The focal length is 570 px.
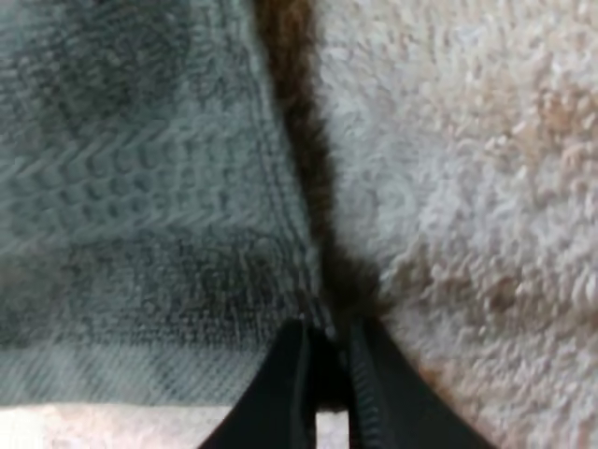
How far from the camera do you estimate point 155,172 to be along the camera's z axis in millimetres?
126

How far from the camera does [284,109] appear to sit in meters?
0.113

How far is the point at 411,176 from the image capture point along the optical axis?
10.6 cm

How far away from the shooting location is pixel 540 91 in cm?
9.1

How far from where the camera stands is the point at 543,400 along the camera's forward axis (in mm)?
105

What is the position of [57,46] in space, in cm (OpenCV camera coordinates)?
(-5.3, -4.0, 12.3)

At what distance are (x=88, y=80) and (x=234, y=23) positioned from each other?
0.038 m

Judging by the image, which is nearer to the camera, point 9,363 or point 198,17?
point 198,17

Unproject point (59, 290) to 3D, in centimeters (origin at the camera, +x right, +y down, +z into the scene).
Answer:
(-6.3, 1.5, 14.7)

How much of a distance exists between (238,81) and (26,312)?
89 mm

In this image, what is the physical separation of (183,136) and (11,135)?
0.140ft

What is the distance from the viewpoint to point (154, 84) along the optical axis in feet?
0.397

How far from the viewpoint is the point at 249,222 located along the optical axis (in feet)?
0.401

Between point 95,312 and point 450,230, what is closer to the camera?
point 450,230

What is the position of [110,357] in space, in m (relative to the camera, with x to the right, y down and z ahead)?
(-0.051, 0.033, 0.150)

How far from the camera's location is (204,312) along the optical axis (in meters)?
0.136

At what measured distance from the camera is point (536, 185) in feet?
0.312

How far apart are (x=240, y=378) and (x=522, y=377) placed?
0.065m

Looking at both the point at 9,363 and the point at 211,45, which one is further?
the point at 9,363

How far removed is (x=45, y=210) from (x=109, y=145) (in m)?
0.025
